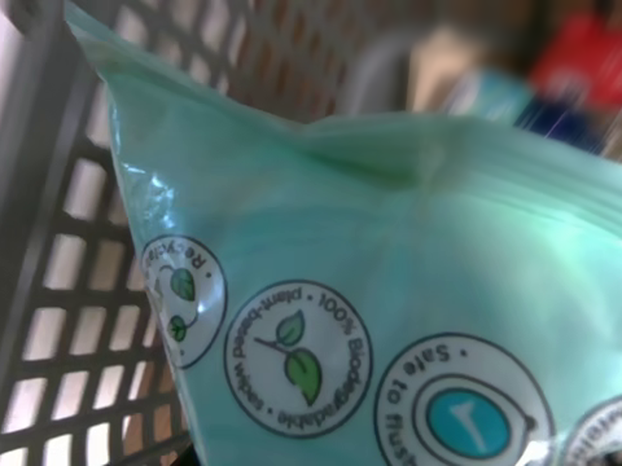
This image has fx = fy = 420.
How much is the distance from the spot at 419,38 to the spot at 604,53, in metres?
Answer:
Best guess: 0.132 metres.
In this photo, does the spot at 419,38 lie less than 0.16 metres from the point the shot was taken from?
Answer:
No
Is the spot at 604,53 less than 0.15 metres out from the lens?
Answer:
No
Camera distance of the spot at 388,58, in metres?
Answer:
About 0.354 metres from the camera.
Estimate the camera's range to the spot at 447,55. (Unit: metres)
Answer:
I'd say 0.343 metres.
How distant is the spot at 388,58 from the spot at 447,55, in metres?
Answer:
0.047 metres
